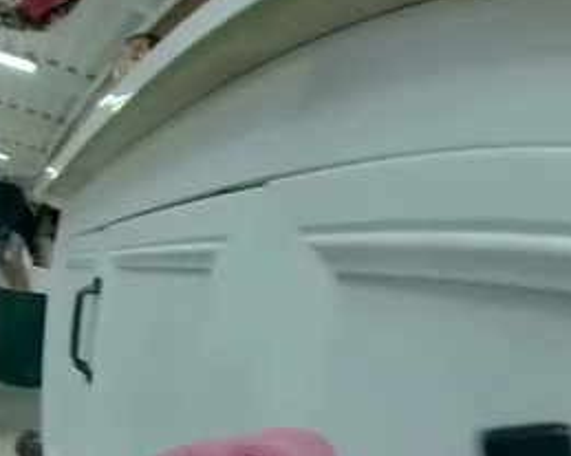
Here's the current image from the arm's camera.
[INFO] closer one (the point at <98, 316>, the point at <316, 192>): the point at <316, 192>
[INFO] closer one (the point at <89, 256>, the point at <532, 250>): the point at <532, 250>
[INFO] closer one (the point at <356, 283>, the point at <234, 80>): the point at <356, 283>
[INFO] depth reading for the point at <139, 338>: 27cm
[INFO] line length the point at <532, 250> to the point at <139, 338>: 28cm
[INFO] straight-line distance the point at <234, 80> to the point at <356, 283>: 19cm
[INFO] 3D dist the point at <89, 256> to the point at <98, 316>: 11cm
